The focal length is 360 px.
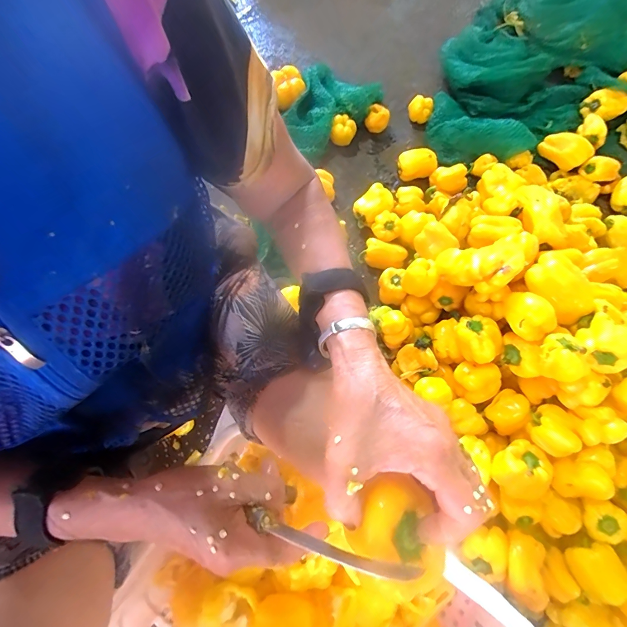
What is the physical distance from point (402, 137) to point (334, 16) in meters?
0.521

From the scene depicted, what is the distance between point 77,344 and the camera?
0.733ft

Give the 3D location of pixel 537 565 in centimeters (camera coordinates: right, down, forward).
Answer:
(36.1, 40.6, 57.7)

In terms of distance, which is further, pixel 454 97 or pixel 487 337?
pixel 454 97

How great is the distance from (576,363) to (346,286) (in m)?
0.453

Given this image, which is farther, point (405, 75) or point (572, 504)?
point (405, 75)

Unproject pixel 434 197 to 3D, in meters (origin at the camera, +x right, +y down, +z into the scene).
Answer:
(0.293, -0.280, 0.863)

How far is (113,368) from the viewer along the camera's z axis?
0.243 m

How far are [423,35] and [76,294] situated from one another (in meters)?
1.279

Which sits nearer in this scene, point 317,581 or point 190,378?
point 190,378

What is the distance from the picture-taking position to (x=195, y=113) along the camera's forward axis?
21.6 cm

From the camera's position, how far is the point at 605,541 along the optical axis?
1.925 feet

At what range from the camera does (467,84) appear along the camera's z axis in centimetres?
97.3

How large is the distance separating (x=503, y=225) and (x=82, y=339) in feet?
2.452

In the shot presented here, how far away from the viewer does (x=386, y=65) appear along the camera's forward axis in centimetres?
106.0

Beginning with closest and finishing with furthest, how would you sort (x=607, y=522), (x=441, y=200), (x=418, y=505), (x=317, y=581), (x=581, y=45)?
(x=418, y=505), (x=317, y=581), (x=607, y=522), (x=441, y=200), (x=581, y=45)

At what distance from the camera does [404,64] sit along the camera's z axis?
3.439 feet

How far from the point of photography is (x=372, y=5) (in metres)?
1.163

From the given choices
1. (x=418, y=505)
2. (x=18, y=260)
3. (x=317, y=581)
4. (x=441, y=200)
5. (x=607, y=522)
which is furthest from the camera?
(x=441, y=200)

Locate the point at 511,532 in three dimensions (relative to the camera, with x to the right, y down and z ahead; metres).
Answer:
(0.340, 0.377, 0.616)

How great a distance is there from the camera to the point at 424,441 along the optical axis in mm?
215

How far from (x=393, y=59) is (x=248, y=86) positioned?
1051 mm

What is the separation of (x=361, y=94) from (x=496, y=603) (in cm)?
102.1
